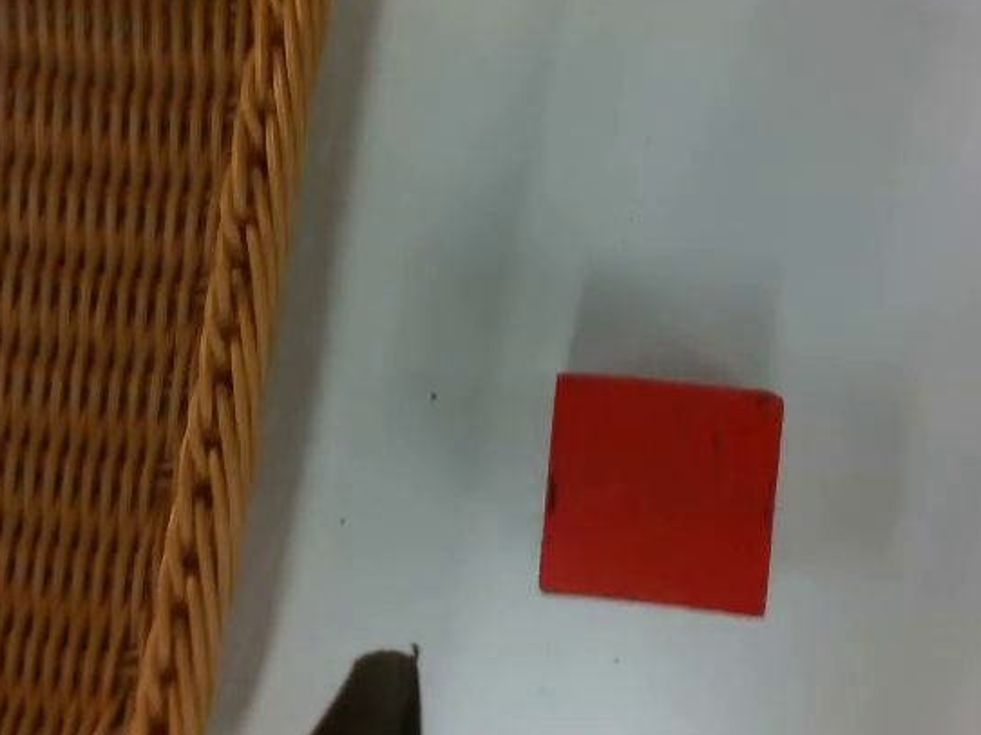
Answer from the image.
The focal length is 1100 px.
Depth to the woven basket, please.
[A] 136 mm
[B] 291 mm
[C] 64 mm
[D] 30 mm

[B] 291 mm

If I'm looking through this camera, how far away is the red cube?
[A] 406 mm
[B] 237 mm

[B] 237 mm

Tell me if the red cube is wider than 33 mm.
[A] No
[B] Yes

[B] Yes

